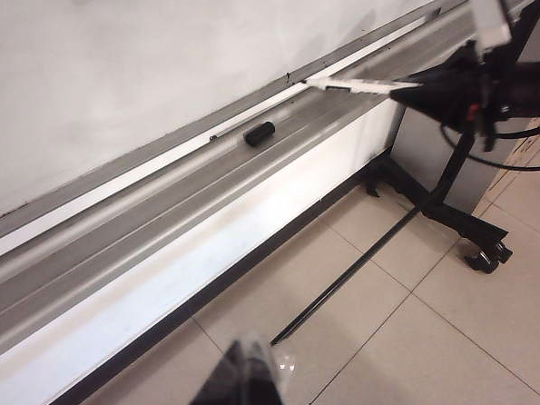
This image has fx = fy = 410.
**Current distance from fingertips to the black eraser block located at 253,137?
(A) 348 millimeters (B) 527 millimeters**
A

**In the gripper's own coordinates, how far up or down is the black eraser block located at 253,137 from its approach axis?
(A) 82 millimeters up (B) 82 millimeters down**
B

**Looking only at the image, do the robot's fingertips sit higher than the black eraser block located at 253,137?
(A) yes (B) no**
B

